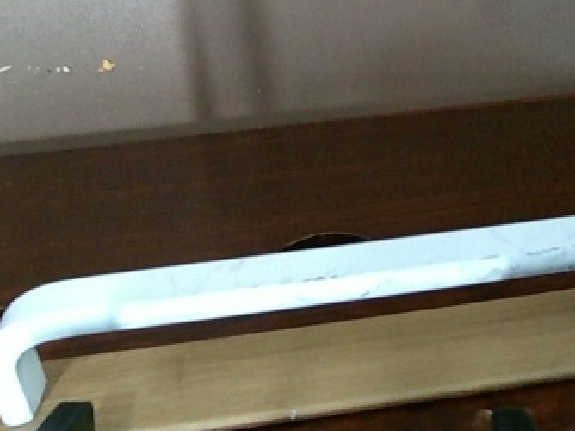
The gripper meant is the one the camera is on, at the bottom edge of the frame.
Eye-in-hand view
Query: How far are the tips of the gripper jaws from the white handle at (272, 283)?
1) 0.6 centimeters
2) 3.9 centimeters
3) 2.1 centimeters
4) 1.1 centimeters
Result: 2
